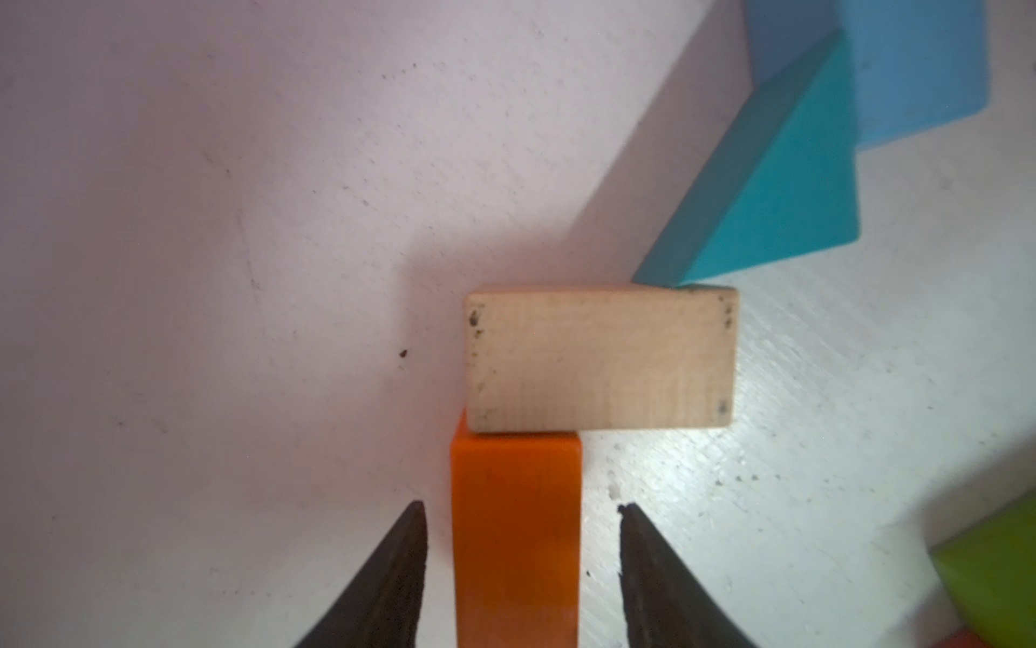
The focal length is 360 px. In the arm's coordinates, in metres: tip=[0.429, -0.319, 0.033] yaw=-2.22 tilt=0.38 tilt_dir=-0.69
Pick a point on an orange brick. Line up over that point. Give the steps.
Orange brick: at (515, 560)
Where the gripper would land: (520, 522)
Error right in the image ≈ -0.001 m
Error up in the image ≈ -0.001 m
Image right, in the arm's axes = (cos(yaw), sin(yaw)) = (cos(-2.22), sin(-2.22)) = (-0.605, -0.797)
Image up, in the arm's axes = (-sin(yaw), cos(yaw)) = (0.797, -0.605)
Move = error right · image right + error up · image up = -0.001 · (-0.605, -0.797) + (-0.001) · (0.797, -0.605) = (0.000, 0.001) m
Goal = tip + move = (0.429, -0.319) + (0.000, 0.001) = (0.429, -0.318) m
Distance to move = √(0.000² + 0.001²) = 0.001 m
Lined up already (within 0.02 m)? 0.001 < 0.02, so yes
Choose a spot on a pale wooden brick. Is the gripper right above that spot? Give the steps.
Pale wooden brick: at (600, 358)
Where the gripper would land: (520, 522)
Error right in the image ≈ 0.017 m
Error up in the image ≈ 0.043 m
Image right, in the arm's axes = (cos(yaw), sin(yaw)) = (cos(-2.22), sin(-2.22)) = (-0.605, -0.797)
Image up, in the arm's axes = (-sin(yaw), cos(yaw)) = (0.797, -0.605)
Move = error right · image right + error up · image up = 0.017 · (-0.605, -0.797) + 0.043 · (0.797, -0.605) = (0.024, -0.040) m
Goal = tip + move = (0.429, -0.319) + (0.024, -0.040) = (0.453, -0.359) m
Distance to move = √(0.024² + (-0.040)²) = 0.047 m
Lined up (within 0.02 m)? 0.047 ≥ 0.02, so no
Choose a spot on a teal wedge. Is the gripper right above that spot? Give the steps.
Teal wedge: at (784, 196)
Where the gripper would land: (520, 522)
Error right in the image ≈ 0.054 m
Error up in the image ≈ 0.075 m
Image right, in the arm's axes = (cos(yaw), sin(yaw)) = (cos(-2.22), sin(-2.22)) = (-0.605, -0.797)
Image up, in the arm's axes = (-sin(yaw), cos(yaw)) = (0.797, -0.605)
Move = error right · image right + error up · image up = 0.054 · (-0.605, -0.797) + 0.075 · (0.797, -0.605) = (0.027, -0.088) m
Goal = tip + move = (0.429, -0.319) + (0.027, -0.088) = (0.456, -0.407) m
Distance to move = √(0.027² + (-0.088)²) = 0.092 m
Lined up (within 0.02 m)? 0.092 ≥ 0.02, so no
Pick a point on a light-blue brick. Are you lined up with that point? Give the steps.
Light-blue brick: at (919, 72)
Where the gripper would land: (520, 522)
Error right in the image ≈ 0.077 m
Error up in the image ≈ 0.096 m
Image right, in the arm's axes = (cos(yaw), sin(yaw)) = (cos(-2.22), sin(-2.22)) = (-0.605, -0.797)
Image up, in the arm's axes = (-sin(yaw), cos(yaw)) = (0.797, -0.605)
Move = error right · image right + error up · image up = 0.077 · (-0.605, -0.797) + 0.096 · (0.797, -0.605) = (0.030, -0.119) m
Goal = tip + move = (0.429, -0.319) + (0.030, -0.119) = (0.459, -0.438) m
Distance to move = √(0.030² + (-0.119)²) = 0.123 m
Lined up (within 0.02 m)? 0.123 ≥ 0.02, so no
